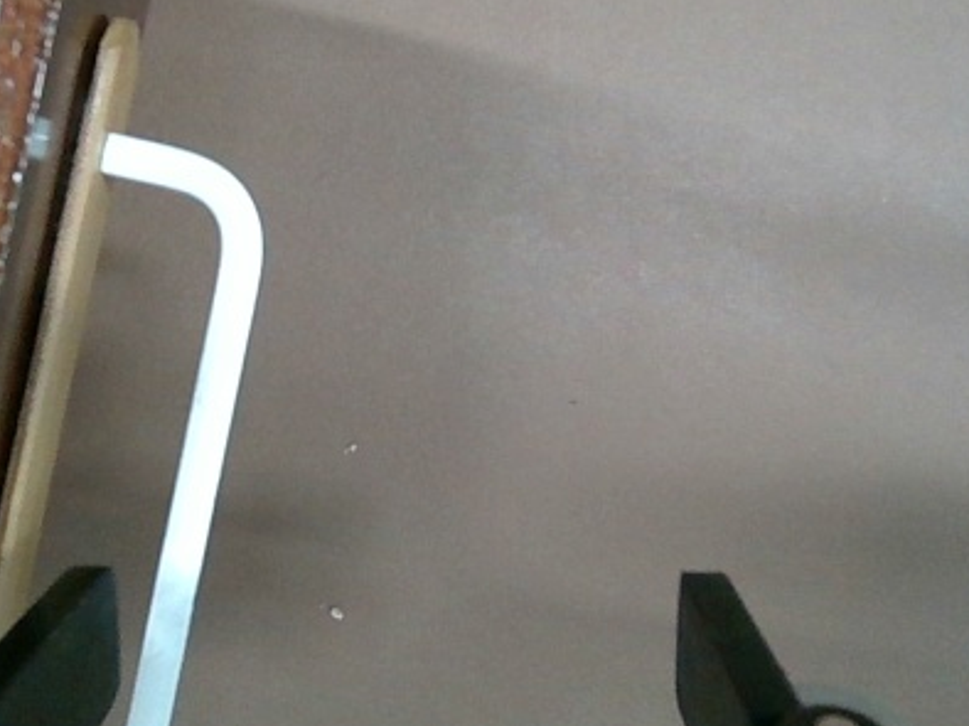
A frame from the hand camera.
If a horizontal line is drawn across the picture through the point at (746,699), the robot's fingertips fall above it.
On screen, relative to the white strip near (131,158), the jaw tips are lower.
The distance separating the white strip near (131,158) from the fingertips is 0.090 m.
